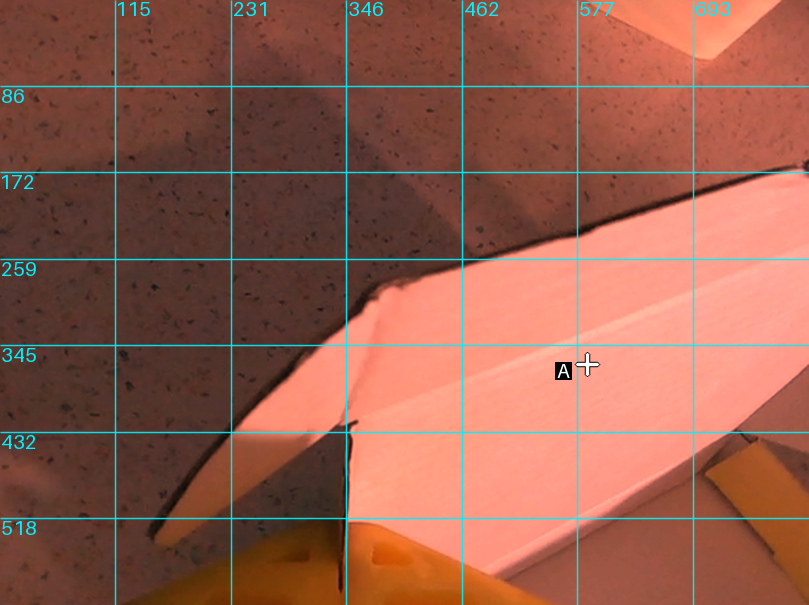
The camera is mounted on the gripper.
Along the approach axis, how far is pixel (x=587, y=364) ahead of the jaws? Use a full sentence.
In the gripper's forward direction, the gap from the tips to pixel (x=587, y=364) measures 1.0 inches.
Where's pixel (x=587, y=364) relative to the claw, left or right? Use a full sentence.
The lateral correction needed for pixel (x=587, y=364) is to the right.
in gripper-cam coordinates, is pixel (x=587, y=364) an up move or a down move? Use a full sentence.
To line up on pixel (x=587, y=364), the camera view shows the gripper should go up.
